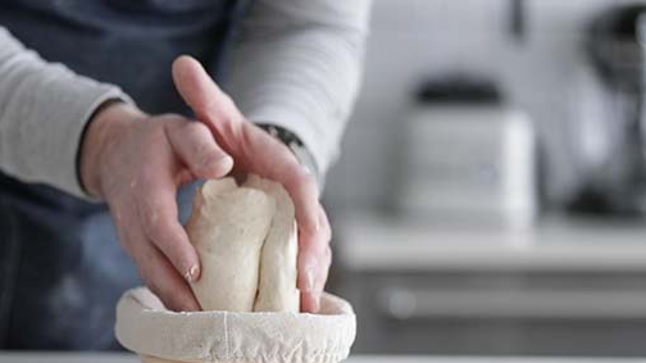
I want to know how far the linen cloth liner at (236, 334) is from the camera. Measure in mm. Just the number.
1399

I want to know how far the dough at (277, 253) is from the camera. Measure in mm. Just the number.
1468

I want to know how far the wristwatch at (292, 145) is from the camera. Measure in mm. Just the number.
1713

